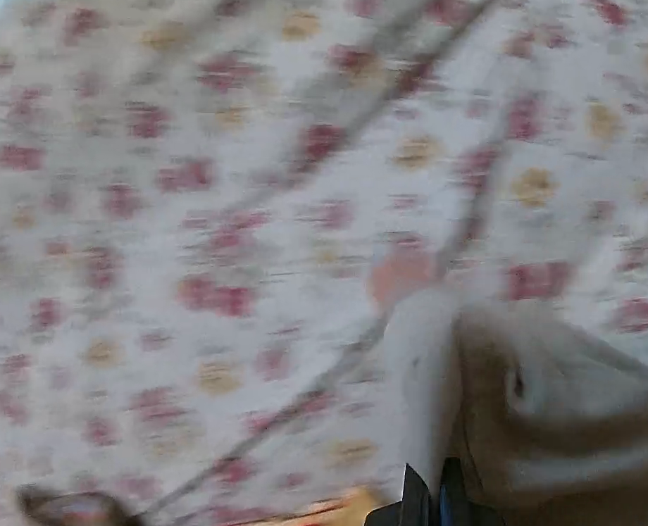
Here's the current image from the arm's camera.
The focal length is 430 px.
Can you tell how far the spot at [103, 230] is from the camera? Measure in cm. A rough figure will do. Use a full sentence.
The depth at the spot at [103, 230] is 29 cm.
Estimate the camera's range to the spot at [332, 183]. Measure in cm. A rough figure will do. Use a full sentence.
The depth of the spot at [332, 183] is 26 cm.
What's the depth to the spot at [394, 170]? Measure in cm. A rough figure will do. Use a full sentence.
The distance between the lens and the spot at [394, 170] is 24 cm.
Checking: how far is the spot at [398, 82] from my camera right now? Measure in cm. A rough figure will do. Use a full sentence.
Judging by eye, the spot at [398, 82] is 24 cm from the camera.
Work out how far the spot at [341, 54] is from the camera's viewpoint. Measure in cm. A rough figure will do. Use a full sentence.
The camera is separated from the spot at [341, 54] by 24 cm.
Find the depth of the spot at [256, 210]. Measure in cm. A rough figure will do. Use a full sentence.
From the lens, the spot at [256, 210] is about 27 cm away.
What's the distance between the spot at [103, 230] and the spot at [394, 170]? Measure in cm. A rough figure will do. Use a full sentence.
The distance from the spot at [103, 230] to the spot at [394, 170] is 21 cm.
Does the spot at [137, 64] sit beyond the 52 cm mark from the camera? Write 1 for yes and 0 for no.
0
